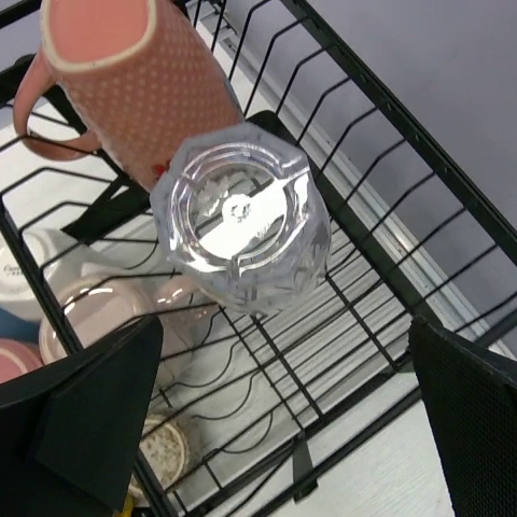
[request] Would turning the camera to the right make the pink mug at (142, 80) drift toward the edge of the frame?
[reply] Yes.
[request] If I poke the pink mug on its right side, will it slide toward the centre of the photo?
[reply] No.
